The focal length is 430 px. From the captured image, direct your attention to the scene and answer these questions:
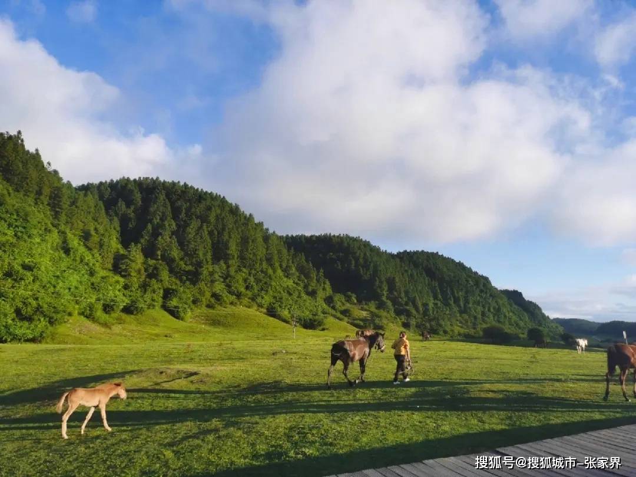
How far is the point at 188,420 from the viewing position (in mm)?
13547

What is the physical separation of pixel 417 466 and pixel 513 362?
96.9ft

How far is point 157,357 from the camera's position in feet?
111

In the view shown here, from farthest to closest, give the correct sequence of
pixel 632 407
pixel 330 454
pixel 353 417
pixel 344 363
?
1. pixel 344 363
2. pixel 632 407
3. pixel 353 417
4. pixel 330 454

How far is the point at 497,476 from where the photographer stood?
6562 mm

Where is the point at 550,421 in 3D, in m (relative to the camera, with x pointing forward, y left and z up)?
(12.89, -6.92, -5.42)

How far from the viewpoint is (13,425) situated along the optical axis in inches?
550

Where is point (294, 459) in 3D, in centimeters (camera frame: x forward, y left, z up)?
(937, 51, -477)

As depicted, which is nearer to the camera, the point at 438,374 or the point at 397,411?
the point at 397,411

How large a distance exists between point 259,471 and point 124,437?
16.7ft

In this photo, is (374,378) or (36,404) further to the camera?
(374,378)

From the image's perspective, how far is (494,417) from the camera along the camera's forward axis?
522 inches

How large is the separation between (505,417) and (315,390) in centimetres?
740

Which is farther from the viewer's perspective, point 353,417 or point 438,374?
point 438,374

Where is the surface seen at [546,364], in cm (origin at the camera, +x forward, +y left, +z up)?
(3344, -1758, -966)

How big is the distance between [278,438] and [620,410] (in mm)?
12199

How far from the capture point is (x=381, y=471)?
6520 millimetres

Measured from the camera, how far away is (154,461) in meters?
9.73

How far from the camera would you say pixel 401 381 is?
20.2m

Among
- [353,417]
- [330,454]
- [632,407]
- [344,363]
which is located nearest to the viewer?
[330,454]

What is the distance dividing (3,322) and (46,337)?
5.98 metres

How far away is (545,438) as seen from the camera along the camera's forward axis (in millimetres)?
11047

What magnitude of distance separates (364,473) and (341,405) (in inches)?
354
